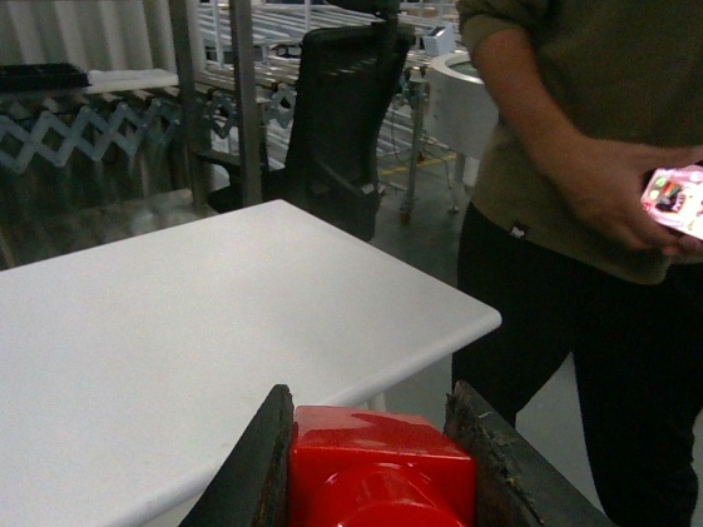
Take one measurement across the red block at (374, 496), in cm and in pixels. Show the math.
True size ≈ 3.1 cm
Edges: (288, 496), (474, 496)
Apparent size = 474 - 288 = 186 px
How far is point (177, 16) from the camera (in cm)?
134.1
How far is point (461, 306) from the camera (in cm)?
62.1
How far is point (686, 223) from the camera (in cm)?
47.4
